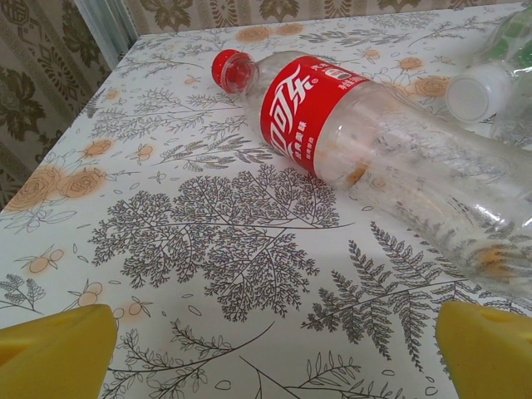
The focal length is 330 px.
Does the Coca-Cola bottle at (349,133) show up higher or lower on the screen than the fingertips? The Coca-Cola bottle at (349,133) is higher in the picture.
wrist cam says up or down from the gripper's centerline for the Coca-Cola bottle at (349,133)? Needs to go up.
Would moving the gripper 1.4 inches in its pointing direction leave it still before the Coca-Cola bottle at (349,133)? yes
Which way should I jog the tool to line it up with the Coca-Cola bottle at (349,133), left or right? Right.
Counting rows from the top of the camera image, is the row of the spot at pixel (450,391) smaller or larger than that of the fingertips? The row number is larger for the spot at pixel (450,391).
